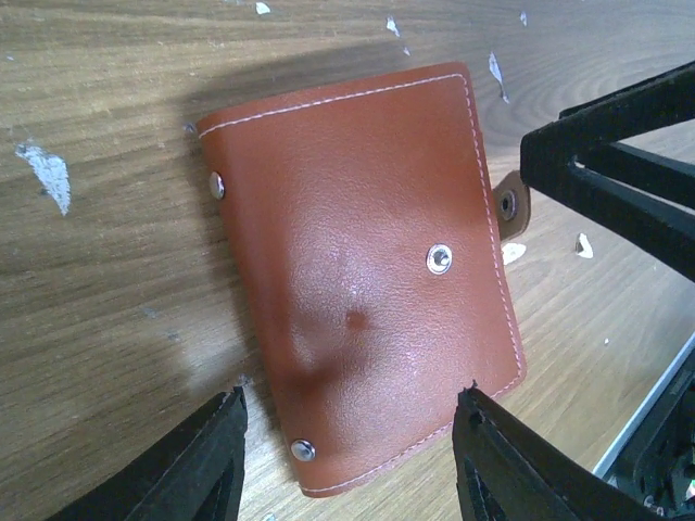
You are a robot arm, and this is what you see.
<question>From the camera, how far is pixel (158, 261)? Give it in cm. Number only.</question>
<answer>10.3</answer>
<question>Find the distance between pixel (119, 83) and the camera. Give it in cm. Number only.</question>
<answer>9.8</answer>
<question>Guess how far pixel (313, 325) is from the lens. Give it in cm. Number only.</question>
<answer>10.8</answer>
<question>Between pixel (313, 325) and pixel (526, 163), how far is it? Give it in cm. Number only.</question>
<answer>7.9</answer>
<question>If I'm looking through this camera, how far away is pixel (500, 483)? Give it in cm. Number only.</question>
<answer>7.2</answer>
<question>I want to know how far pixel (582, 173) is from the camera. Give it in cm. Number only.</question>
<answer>11.7</answer>
